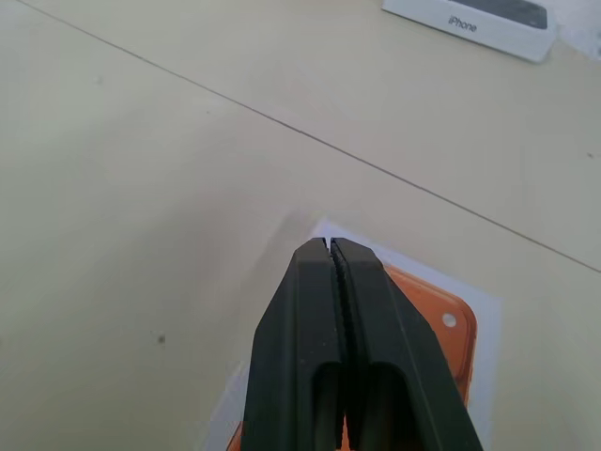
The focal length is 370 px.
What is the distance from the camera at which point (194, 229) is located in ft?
0.579

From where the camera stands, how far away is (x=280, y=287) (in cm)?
7.3

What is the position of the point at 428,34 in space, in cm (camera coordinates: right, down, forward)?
(12.1, -17.4, 33.4)

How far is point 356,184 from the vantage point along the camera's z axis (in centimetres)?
21.0

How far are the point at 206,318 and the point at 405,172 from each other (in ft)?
0.468

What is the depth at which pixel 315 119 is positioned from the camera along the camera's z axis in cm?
24.0

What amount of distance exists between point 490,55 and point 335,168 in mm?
221

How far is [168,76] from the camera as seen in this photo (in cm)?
24.8

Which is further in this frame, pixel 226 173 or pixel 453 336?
pixel 226 173

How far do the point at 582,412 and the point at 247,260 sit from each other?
149 millimetres

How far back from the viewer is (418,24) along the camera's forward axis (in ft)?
1.120

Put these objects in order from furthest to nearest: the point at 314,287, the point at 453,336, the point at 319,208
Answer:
the point at 319,208
the point at 453,336
the point at 314,287

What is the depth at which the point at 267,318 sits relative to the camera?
67mm

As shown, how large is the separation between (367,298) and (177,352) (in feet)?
0.331

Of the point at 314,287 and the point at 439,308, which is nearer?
the point at 314,287

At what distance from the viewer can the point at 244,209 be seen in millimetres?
188

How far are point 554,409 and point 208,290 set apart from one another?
146 millimetres

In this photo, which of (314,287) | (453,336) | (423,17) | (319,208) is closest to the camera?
(314,287)

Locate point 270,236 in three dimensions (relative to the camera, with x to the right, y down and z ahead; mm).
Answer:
(-12, 5, 179)

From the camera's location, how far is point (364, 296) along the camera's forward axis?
0.067 metres

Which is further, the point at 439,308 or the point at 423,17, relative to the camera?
the point at 423,17

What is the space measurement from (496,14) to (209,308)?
0.339 m

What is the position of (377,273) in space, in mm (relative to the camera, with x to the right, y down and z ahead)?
(16, 9, 72)
